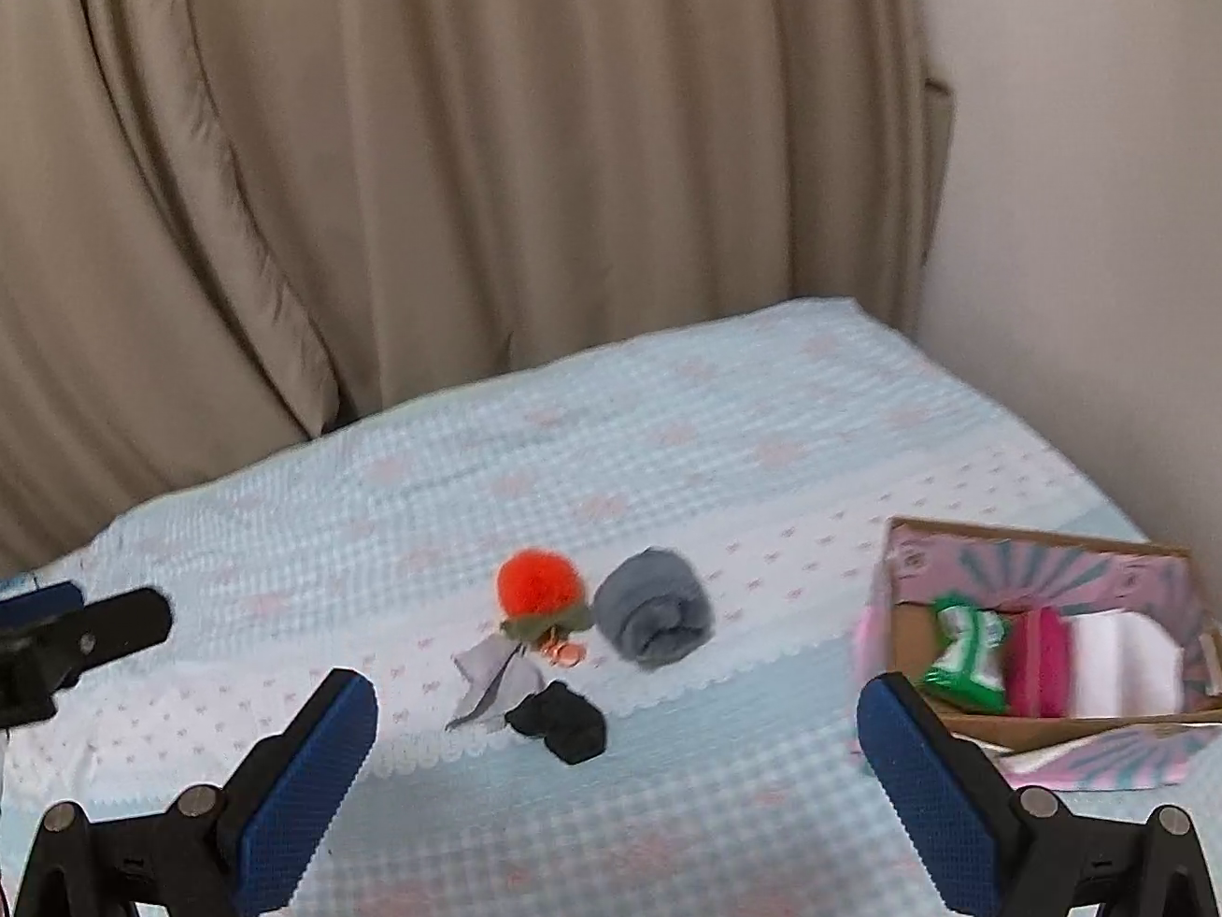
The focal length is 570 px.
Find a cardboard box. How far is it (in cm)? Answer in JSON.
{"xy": [1002, 568], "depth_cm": 38.8}
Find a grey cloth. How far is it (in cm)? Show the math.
Position in the image: (649, 607)
Endpoints: (620, 564), (686, 655)
Size in the image = √((686 − 620)² + (655 − 564)²) = 112 px
Actual size ≈ 9.1 cm
Depth = focal length × actual size ÷ size in the image = 570 × 9.1 ÷ 112 = 46.3 cm
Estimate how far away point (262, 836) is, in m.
0.060
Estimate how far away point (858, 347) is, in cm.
73.6
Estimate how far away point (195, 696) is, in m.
0.477
